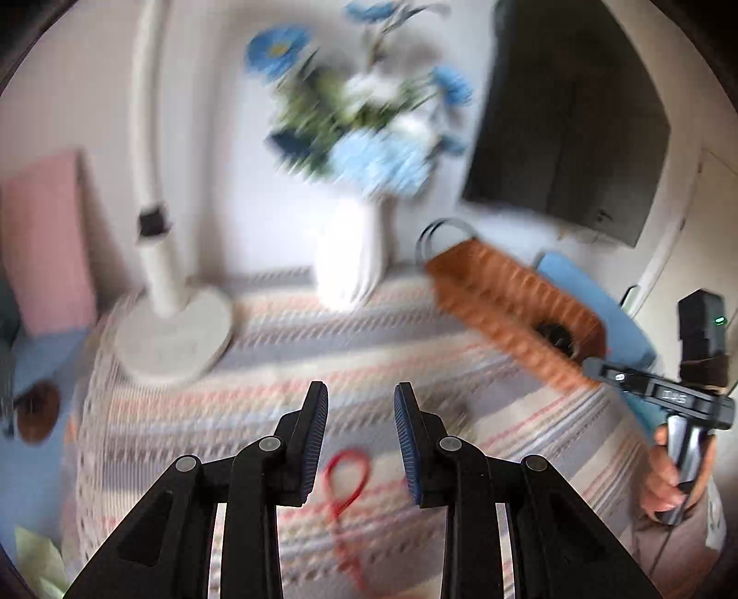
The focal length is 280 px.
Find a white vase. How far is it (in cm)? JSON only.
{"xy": [349, 267], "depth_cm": 33.0}
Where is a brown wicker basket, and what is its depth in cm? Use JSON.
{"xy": [496, 294], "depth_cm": 46.0}
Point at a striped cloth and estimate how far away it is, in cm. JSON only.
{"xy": [288, 342], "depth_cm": 32.4}
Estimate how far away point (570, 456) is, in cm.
24.3
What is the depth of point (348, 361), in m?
0.319
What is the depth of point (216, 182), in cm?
30.2
